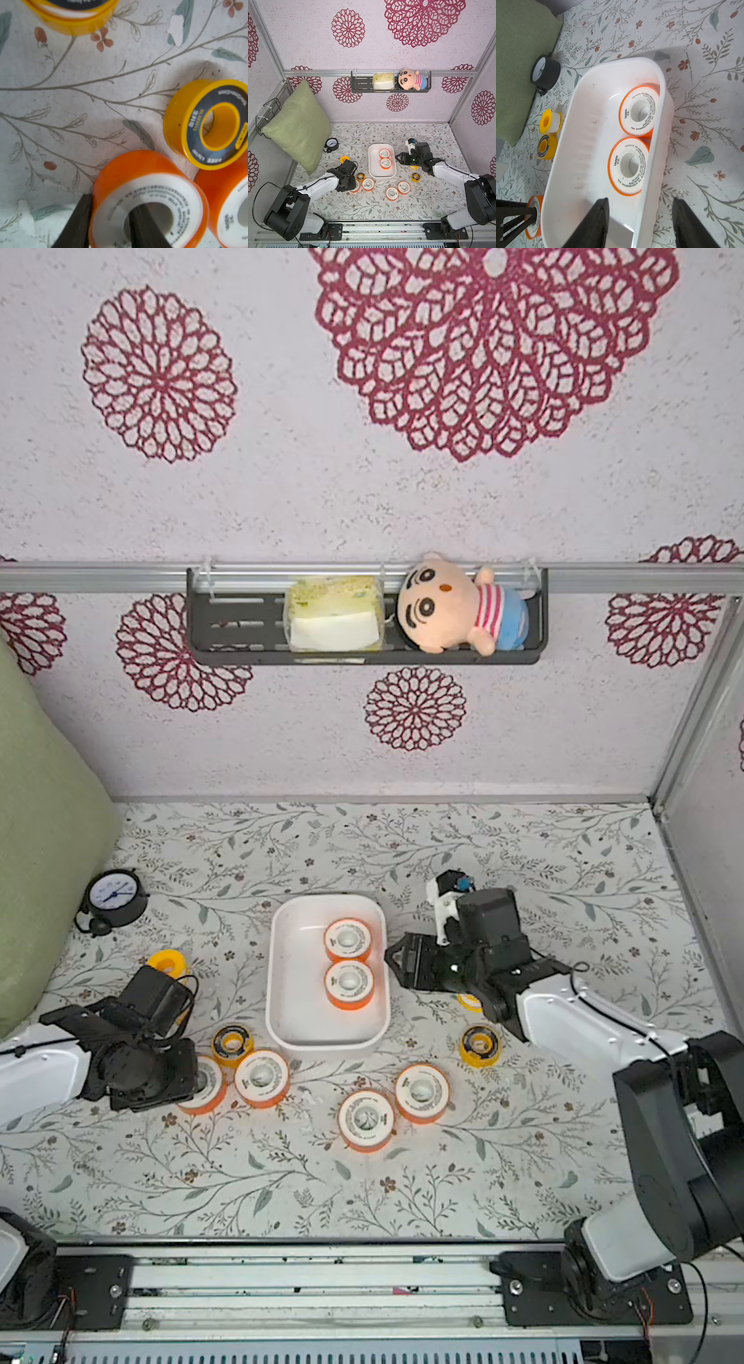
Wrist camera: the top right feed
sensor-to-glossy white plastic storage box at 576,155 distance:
9.7 inches
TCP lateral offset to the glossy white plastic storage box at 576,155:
left by 4.2 inches
